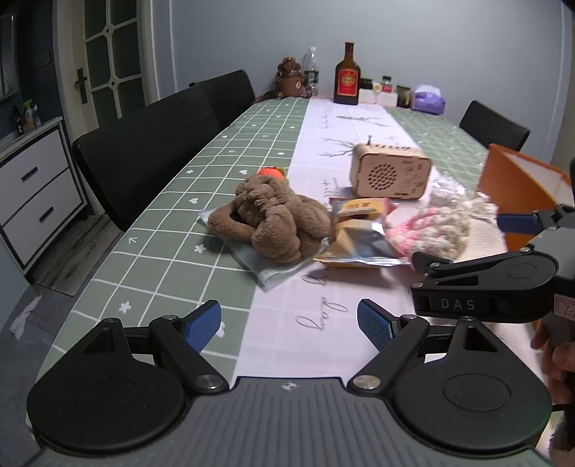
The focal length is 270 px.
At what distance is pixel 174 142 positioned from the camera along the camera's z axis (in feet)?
1.516

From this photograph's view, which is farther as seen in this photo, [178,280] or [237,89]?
[237,89]

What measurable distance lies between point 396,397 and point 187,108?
61.7 centimetres

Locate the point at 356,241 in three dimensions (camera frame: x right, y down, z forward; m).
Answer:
(0.065, 0.001, 0.253)

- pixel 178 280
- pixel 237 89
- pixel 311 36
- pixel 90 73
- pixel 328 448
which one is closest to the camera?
pixel 328 448

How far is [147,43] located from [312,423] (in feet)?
4.780

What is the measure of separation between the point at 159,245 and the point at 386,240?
0.249m

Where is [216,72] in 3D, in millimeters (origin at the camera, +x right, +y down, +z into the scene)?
(-328, -757, 1013)

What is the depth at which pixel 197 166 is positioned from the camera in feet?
1.499

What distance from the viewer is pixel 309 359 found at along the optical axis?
19.4cm

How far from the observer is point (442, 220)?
23.8cm

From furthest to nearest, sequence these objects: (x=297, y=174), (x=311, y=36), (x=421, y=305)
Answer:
(x=311, y=36), (x=297, y=174), (x=421, y=305)

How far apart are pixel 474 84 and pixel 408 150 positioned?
3.481ft

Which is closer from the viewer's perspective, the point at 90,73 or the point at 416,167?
the point at 416,167

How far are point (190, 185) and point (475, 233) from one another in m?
0.401

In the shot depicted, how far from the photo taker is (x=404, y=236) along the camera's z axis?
0.847ft

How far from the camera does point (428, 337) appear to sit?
88 mm

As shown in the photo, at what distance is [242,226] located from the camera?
278mm

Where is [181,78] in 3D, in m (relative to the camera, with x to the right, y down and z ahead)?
(-0.508, -0.765, 1.036)

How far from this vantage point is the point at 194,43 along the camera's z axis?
3.020 ft

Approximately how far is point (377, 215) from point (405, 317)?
171 millimetres

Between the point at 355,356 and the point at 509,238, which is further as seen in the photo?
the point at 509,238

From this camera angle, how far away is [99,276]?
0.250m
